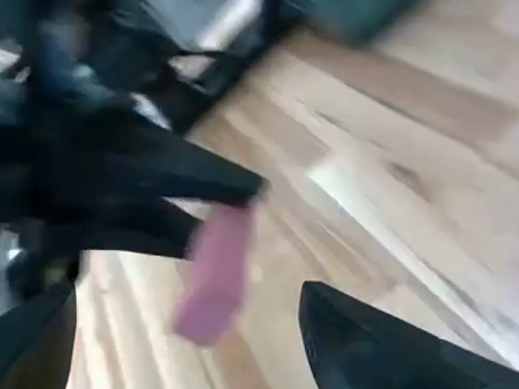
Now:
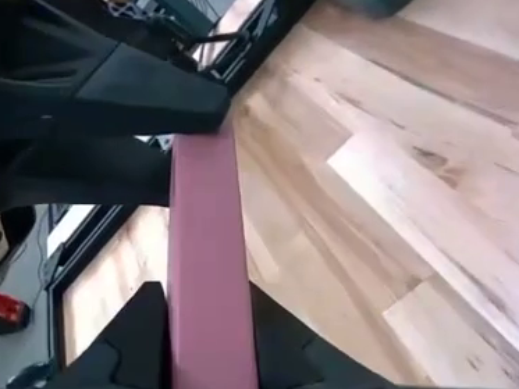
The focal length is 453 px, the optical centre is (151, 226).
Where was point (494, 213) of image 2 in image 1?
[465, 224]
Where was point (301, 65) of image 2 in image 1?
[281, 85]
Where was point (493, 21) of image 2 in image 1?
[459, 58]
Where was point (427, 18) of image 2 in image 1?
[400, 52]
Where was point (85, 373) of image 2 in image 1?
on the gripper
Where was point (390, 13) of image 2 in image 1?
[365, 44]
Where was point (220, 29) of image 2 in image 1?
[205, 47]
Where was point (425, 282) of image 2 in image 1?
[403, 284]
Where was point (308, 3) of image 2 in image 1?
[285, 28]
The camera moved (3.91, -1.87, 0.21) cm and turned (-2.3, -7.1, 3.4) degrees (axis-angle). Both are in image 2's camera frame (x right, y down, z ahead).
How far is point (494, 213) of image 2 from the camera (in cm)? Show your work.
Same point in image 1: (465, 224)
Lens distortion: small
Corrected for the turn = (465, 224) rotated by (2.3, 7.1, -3.4) degrees = (556, 182)
Shift in x = 556 - 494 = 62 px
Pixels from centre = 556 - 151 = 405 px
Depth = (focal length * move right - pixels from centre * move ahead) / shift = (453 * 3.91 - 405 * 0.21) / 62 = (1771.23 - 85.05) / 62 = 1686.18 / 62 = 27.2 cm
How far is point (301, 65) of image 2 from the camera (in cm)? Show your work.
Same point in image 1: (281, 85)
Lens distortion: small
Corrected for the turn = (281, 85) rotated by (2.3, 7.1, -3.4) degrees = (337, 48)
Shift in x = 337 - 301 = 36 px
Pixels from centre = 337 - 151 = 186 px
Depth = (focal length * move right - pixels from centre * move ahead) / shift = (453 * 3.91 - 186 * 0.21) / 36 = (1771.23 - 39.06) / 36 = 1732.17 / 36 = 48.1 cm
